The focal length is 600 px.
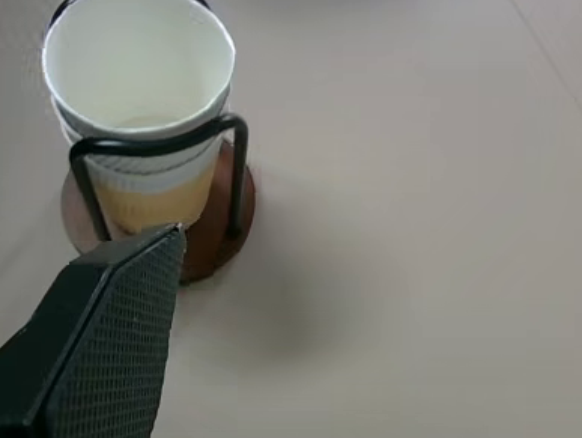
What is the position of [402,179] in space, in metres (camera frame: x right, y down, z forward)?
(0.068, -0.024, 0.362)

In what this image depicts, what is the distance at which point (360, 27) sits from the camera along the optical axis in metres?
0.407

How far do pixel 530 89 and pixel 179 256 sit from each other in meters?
0.372

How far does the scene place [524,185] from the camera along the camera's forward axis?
37.5 centimetres

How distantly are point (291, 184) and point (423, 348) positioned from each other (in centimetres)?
11.7

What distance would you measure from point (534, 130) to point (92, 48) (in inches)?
11.63

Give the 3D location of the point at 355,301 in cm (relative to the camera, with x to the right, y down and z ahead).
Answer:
(3.5, 4.4, 32.6)

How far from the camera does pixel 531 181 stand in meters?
0.377

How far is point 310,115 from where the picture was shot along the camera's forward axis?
1.215 ft

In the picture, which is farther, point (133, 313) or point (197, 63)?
point (197, 63)

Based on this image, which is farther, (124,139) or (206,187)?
(206,187)

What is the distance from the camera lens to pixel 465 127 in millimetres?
386

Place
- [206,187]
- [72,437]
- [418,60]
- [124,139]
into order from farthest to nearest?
1. [418,60]
2. [206,187]
3. [124,139]
4. [72,437]

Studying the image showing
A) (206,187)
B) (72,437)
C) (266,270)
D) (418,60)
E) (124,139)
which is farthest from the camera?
(418,60)

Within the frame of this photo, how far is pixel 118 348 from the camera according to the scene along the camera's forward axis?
0.078 metres

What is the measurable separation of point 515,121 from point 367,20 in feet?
0.410

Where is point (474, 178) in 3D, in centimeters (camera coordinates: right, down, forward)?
(11.7, -2.6, 37.1)

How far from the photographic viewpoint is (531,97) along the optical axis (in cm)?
40.7

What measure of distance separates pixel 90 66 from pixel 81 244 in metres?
0.117

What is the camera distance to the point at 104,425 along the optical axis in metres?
0.073

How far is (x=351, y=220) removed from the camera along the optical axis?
345 mm

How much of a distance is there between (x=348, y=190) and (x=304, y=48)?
107 millimetres

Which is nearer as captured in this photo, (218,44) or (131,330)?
(131,330)
